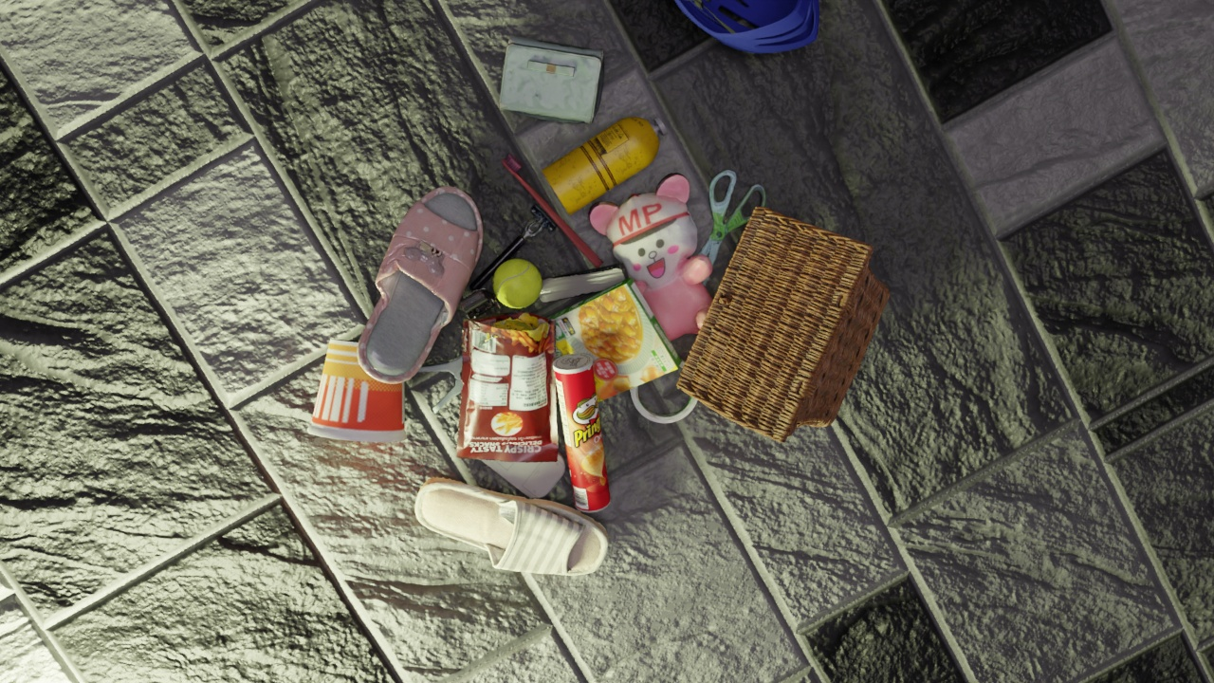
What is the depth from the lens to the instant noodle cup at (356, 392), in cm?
113.6
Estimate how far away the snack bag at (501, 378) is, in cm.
114.1
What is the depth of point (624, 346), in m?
1.127
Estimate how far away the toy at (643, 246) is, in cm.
113.7
